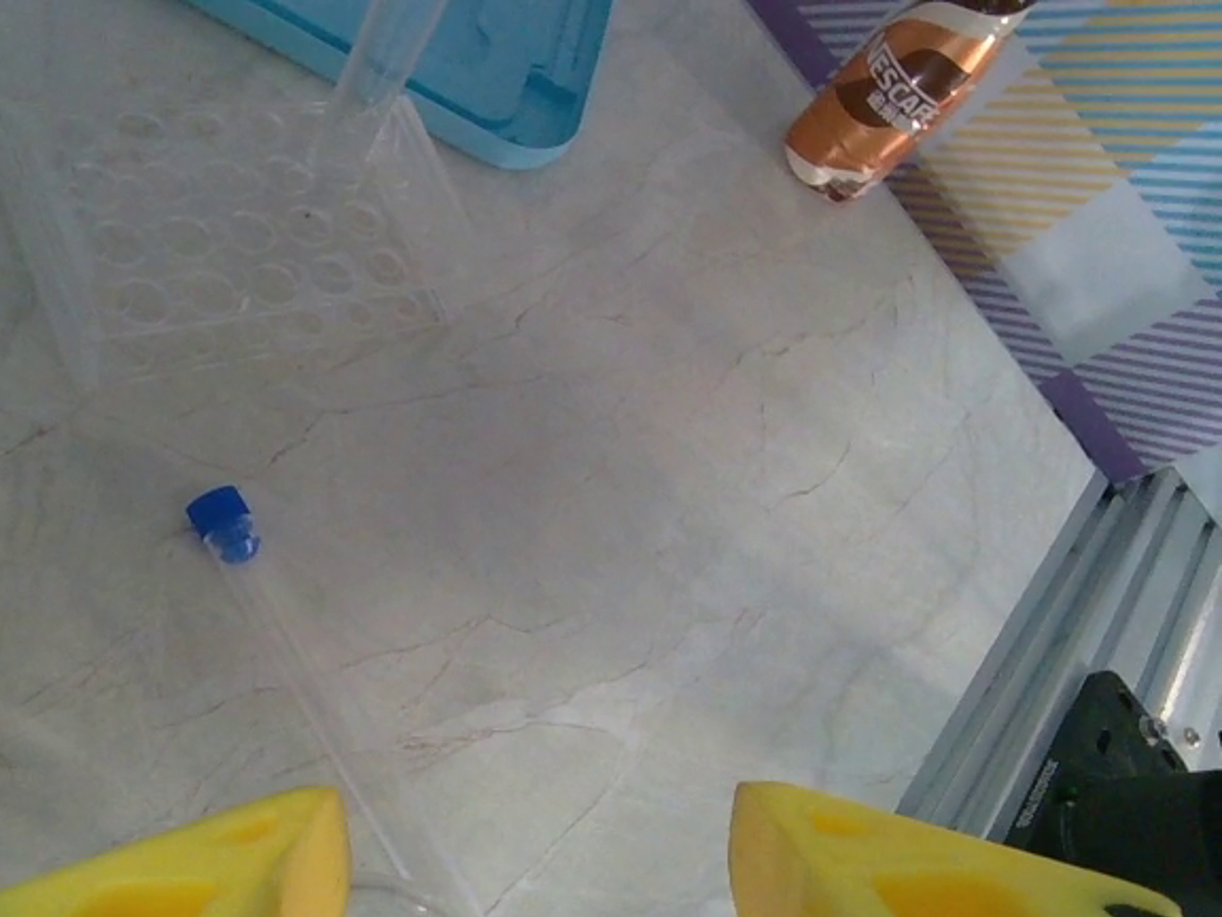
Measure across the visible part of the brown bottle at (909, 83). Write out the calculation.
Real size ~ 5.3 cm
Opposite edges: (868, 42), (943, 117)
Apparent size = sqrt((943 - 868)**2 + (117 - 42)**2) = 106 px
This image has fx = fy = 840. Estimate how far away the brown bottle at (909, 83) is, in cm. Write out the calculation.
Distance from the camera = focal length * real size / apparent size = 840 * 5.3 / 106 = 42.0 cm
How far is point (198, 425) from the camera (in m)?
0.254
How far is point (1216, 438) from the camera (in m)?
0.525
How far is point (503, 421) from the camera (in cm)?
30.9
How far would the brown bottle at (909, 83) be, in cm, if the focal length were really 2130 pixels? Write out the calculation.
Distance from the camera = focal length * real size / apparent size = 2130 * 5.3 / 106 = 106.5 cm
